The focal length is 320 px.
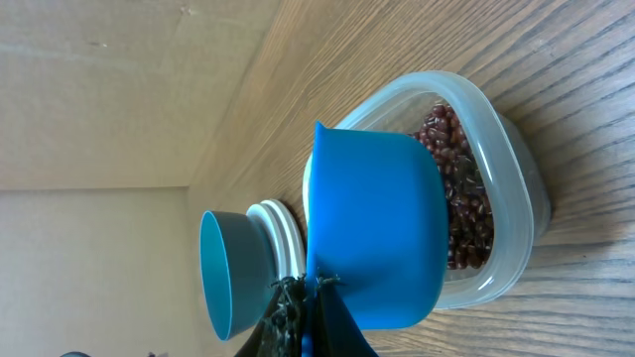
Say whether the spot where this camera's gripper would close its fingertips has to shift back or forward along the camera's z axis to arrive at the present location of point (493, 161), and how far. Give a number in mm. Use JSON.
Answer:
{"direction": "forward", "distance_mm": 31}

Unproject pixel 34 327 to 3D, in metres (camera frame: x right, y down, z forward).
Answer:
(-0.802, 0.431, 0.913)

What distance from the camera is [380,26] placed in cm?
28.1

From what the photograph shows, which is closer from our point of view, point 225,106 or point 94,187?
point 225,106

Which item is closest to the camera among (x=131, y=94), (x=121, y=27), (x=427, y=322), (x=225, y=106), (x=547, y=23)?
(x=547, y=23)

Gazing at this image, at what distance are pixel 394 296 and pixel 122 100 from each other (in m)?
0.674

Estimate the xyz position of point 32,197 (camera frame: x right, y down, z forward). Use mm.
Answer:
(-853, 63, 961)

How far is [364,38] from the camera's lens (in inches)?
11.78

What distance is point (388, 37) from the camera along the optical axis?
27.3 cm

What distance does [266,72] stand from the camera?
0.502 m

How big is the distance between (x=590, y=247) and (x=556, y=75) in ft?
0.294

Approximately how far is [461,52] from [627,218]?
13.2 cm

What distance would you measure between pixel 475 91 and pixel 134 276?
3.956 feet

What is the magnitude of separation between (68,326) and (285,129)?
1000 mm

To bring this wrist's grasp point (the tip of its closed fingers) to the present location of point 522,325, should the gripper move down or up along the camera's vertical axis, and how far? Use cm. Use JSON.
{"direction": "down", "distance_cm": 5.3}

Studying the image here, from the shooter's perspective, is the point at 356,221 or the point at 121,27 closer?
the point at 356,221

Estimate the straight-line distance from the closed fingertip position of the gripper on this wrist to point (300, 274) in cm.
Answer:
31.6

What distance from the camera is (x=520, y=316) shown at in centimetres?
18.8

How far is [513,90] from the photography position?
187mm

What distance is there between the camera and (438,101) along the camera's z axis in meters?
0.177

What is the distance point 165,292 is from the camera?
1107 mm

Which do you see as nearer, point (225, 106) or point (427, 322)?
point (427, 322)

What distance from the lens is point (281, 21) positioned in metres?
0.450

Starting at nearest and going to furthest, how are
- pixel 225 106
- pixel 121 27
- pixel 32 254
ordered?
1. pixel 121 27
2. pixel 225 106
3. pixel 32 254

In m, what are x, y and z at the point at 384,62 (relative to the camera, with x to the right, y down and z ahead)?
(0.060, -0.099, 0.279)

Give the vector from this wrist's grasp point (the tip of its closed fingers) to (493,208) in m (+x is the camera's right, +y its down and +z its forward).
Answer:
(0.070, -0.023, 0.030)

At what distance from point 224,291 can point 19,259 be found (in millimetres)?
848
